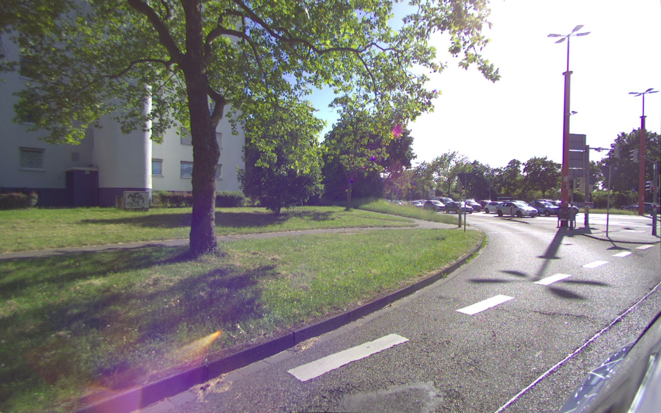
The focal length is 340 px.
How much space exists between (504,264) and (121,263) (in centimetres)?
891

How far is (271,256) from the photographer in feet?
27.3

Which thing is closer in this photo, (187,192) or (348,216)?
(348,216)

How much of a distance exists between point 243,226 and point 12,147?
1683 centimetres

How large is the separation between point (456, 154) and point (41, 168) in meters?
66.1

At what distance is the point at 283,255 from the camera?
27.5 ft

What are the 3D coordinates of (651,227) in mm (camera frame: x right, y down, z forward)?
(19225, 1427, 20214)

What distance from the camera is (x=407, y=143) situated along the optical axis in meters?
43.9

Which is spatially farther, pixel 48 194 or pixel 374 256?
pixel 48 194

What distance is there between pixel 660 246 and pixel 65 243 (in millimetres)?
19584

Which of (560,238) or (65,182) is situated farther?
(65,182)

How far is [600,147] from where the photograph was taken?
87.3 ft

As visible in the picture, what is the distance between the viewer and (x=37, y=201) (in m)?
21.9

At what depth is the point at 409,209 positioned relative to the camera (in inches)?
1172

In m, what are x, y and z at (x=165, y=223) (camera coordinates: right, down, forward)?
(-6.85, 0.87, 14.60)

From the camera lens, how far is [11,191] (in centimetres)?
2107

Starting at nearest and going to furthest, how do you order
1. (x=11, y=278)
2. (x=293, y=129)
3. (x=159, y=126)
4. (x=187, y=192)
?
(x=11, y=278), (x=293, y=129), (x=159, y=126), (x=187, y=192)

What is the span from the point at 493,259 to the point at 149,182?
21616 mm

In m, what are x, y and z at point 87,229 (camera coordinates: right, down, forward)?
(-8.41, 0.93, 12.06)

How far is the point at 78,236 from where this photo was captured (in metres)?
10.9

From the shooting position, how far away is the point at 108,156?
21361mm

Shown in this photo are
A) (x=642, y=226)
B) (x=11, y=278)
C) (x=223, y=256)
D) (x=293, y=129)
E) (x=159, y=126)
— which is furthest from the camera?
(x=642, y=226)

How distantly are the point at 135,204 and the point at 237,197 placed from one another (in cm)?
933
